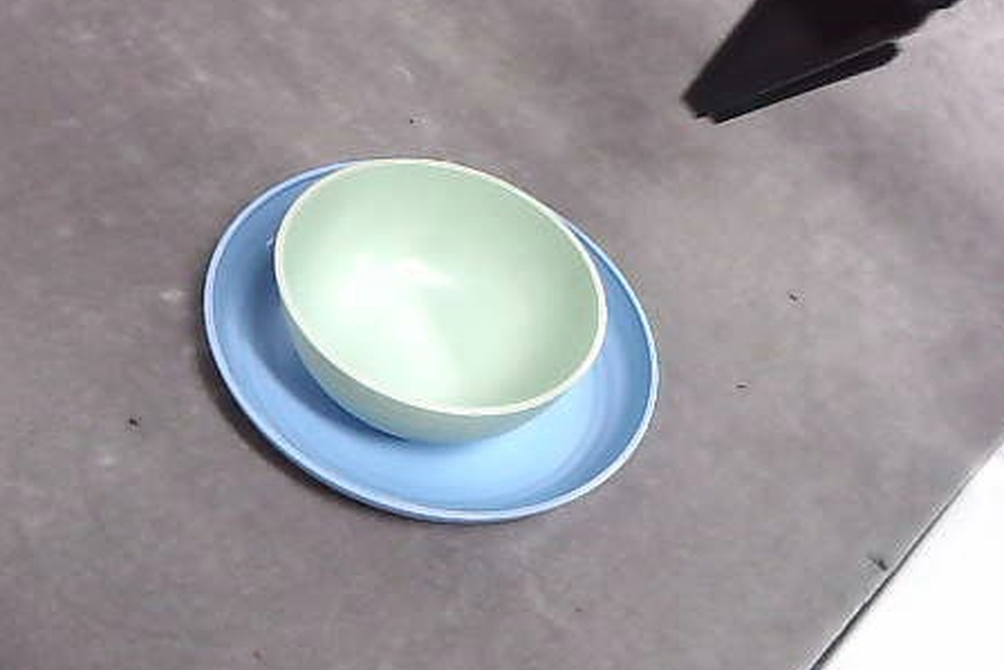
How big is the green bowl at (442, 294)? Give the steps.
Real size ≈ 13.3 cm
Opposite edges: (341, 169), (528, 418)
Apparent size = √((528 − 341)² + (418 − 169)²) = 311 px
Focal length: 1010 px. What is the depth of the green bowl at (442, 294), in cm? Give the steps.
Distance from the camera = focal length × real size / apparent size = 1010 × 13.3 / 311 = 43.2 cm
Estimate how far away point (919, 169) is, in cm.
65.1
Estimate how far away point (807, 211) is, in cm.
59.6
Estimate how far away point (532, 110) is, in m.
0.58
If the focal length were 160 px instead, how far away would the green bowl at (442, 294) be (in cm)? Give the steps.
Distance from the camera = focal length × real size / apparent size = 160 × 13.3 / 311 = 6.8 cm
